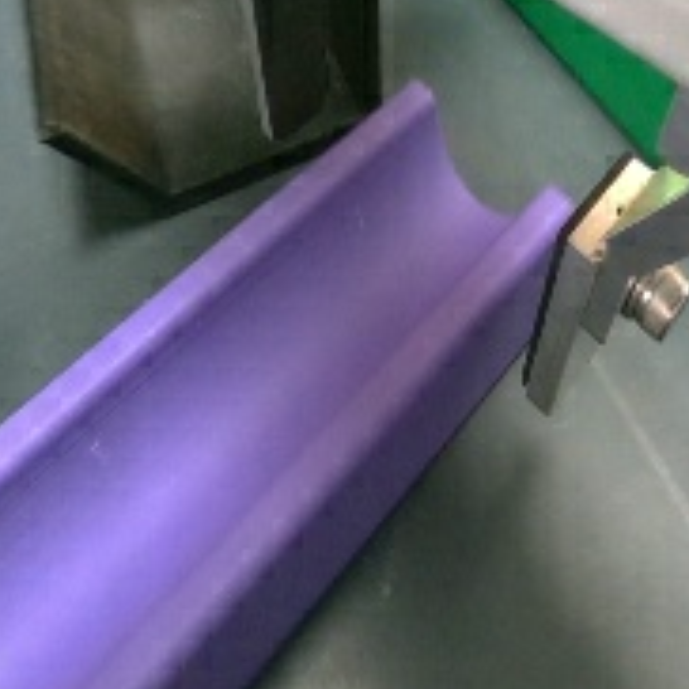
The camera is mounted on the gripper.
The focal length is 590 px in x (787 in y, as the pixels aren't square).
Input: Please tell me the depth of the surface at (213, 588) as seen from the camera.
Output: Approximately 0.109 metres
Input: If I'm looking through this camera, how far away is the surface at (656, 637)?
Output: Approximately 0.131 metres
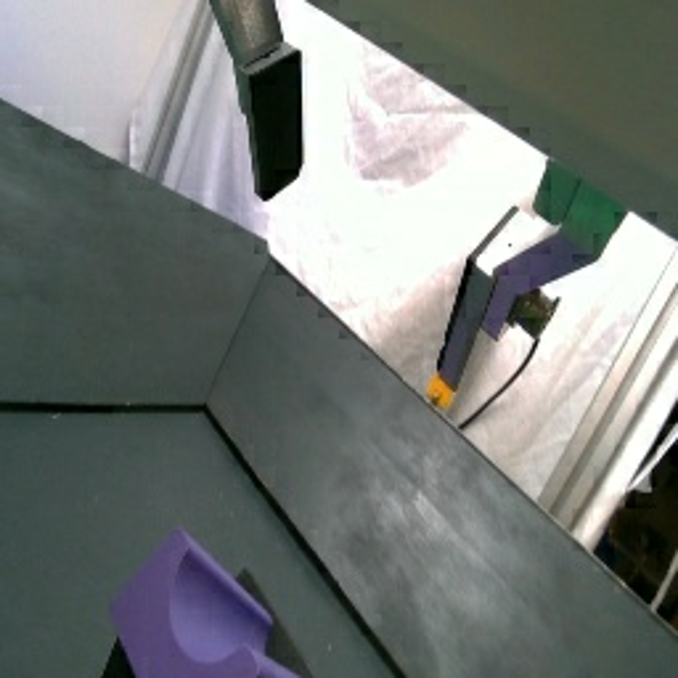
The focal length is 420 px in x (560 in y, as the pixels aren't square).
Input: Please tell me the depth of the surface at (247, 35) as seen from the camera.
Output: Approximately 0.167 metres
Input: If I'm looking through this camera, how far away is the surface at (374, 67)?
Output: Approximately 0.740 metres
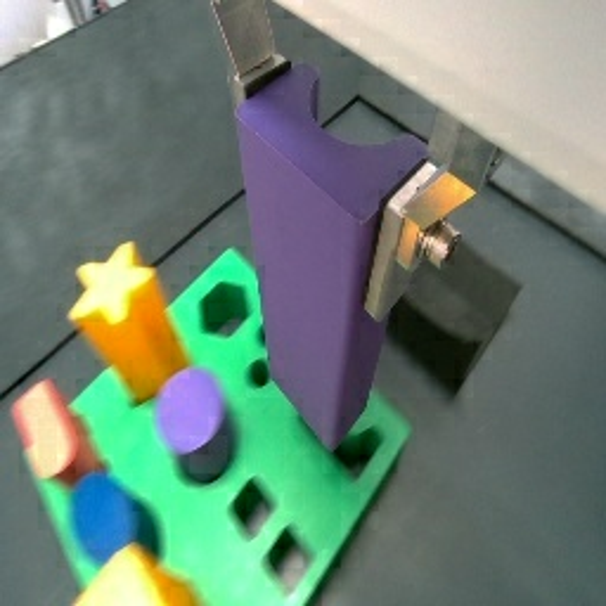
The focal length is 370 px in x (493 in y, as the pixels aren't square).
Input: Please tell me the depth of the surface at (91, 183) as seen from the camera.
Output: Approximately 0.420 metres
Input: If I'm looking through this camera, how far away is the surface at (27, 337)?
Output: Approximately 0.399 metres
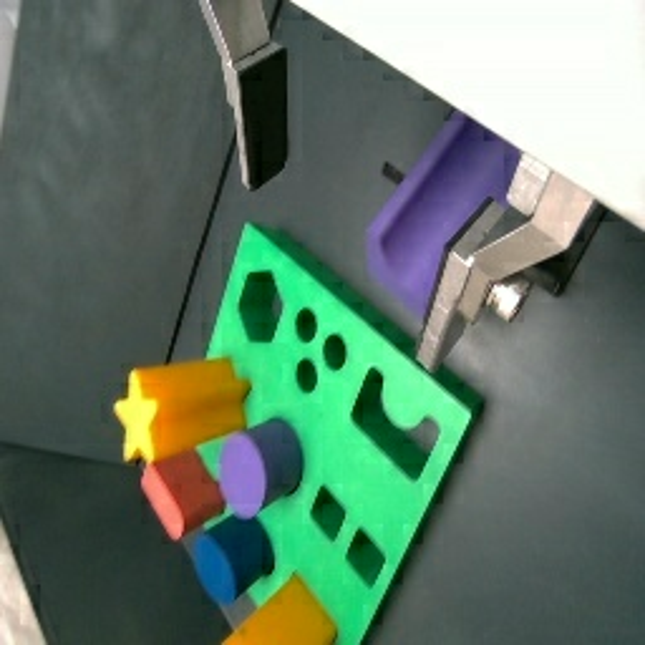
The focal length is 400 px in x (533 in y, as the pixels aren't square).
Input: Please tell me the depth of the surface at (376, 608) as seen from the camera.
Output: Approximately 0.302 metres
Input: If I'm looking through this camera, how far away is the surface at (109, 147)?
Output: Approximately 0.408 metres
